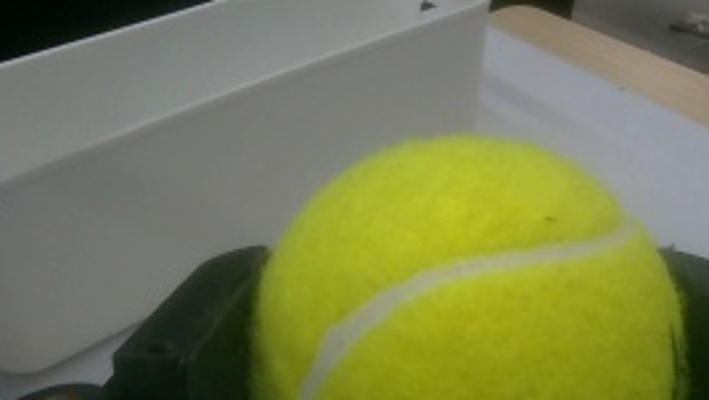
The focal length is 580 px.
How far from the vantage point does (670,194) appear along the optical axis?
30.4 cm

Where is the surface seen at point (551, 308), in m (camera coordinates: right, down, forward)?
(0.024, 0.013, 0.067)

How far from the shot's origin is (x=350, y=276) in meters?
0.072

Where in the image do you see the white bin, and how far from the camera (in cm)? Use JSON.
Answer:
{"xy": [178, 125], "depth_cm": 22.6}

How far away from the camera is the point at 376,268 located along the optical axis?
7.1cm

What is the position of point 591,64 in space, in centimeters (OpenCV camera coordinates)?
(19.6, -11.2, 46.8)

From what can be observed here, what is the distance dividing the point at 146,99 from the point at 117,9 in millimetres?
869

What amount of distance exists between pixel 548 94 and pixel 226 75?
21.8 cm

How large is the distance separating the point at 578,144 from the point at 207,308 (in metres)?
0.318

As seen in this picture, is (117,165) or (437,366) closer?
(437,366)

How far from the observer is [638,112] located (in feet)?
1.216

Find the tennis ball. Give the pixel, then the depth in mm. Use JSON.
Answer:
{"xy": [466, 350], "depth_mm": 65}

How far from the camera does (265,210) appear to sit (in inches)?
10.68

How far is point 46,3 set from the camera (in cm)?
100.8

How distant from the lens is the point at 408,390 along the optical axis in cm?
6.5

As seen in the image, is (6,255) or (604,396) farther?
(6,255)

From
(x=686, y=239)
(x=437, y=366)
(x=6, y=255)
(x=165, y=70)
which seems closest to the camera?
(x=437, y=366)

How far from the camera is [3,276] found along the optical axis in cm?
21.6

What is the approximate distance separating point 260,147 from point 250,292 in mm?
171
